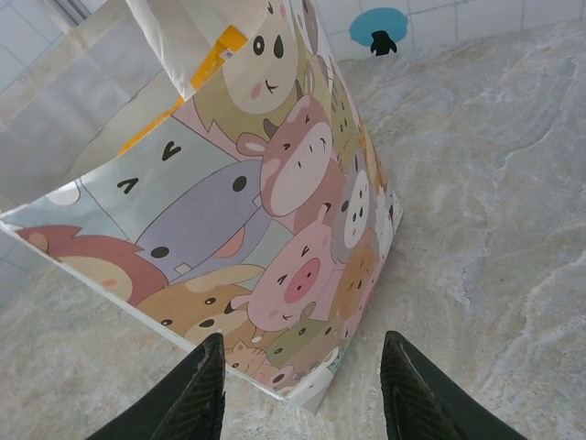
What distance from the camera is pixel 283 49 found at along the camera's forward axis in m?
0.125

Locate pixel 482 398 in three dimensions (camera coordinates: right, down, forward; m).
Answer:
(0.130, 0.124, 0.248)

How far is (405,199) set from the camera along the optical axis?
0.371 metres

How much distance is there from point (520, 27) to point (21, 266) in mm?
896

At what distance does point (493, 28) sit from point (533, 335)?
41.7 centimetres

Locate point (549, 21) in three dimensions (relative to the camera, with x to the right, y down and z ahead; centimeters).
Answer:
(31.8, -25.0, 44.5)

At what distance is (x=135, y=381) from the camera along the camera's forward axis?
38.8 cm

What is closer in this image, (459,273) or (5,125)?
(5,125)

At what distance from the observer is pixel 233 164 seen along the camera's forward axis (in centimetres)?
12.4

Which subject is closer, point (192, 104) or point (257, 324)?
point (192, 104)

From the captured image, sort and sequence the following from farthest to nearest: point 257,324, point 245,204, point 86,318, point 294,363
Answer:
point 86,318 → point 294,363 → point 257,324 → point 245,204

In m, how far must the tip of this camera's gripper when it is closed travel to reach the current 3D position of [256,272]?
0.068

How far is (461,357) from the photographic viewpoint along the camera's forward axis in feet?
0.877

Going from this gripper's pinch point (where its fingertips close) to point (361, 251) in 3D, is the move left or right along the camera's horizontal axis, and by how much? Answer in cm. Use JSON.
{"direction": "right", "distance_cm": 4.1}

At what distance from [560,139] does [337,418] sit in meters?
0.322

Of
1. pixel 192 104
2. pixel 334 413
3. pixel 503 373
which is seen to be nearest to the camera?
pixel 192 104

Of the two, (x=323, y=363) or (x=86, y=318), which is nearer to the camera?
(x=323, y=363)

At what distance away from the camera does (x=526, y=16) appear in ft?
1.484

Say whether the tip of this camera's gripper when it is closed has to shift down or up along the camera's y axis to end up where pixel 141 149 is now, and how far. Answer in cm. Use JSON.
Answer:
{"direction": "up", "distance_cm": 5.5}

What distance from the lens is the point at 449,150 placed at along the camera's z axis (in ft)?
1.256

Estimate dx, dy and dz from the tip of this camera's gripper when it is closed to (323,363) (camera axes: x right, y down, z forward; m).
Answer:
(0.017, 0.067, 0.160)

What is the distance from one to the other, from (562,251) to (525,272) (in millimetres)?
33

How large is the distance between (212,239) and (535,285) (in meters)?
0.261

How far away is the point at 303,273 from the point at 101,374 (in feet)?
1.185

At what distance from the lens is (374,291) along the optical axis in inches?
12.94

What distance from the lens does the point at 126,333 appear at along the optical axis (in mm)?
437

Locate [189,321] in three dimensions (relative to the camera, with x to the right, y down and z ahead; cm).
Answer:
(-4.4, 4.2, 14.7)
